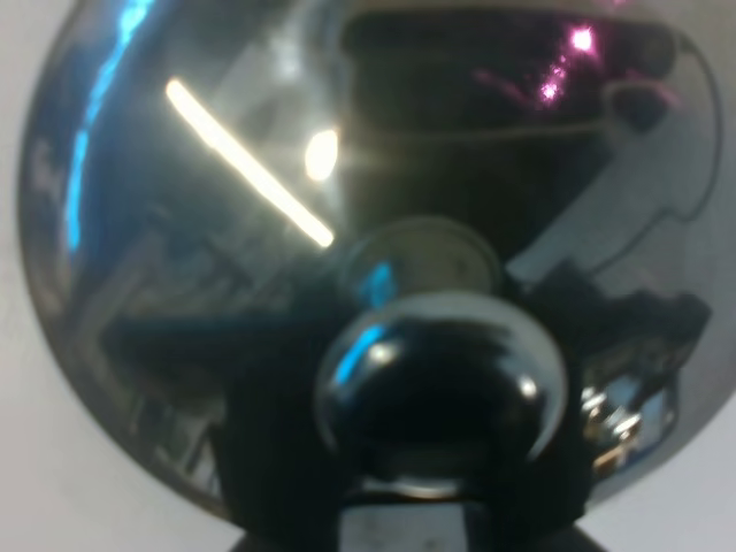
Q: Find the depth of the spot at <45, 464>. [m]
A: Approximately 0.225 m.
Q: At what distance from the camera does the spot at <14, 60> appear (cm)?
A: Approximately 20.8 cm.
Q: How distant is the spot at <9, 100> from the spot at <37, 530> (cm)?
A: Approximately 13.5 cm.
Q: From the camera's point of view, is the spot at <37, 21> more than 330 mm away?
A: No.
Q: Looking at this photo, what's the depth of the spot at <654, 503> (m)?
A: Approximately 0.270 m.
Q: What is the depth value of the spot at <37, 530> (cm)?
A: Approximately 22.8 cm.
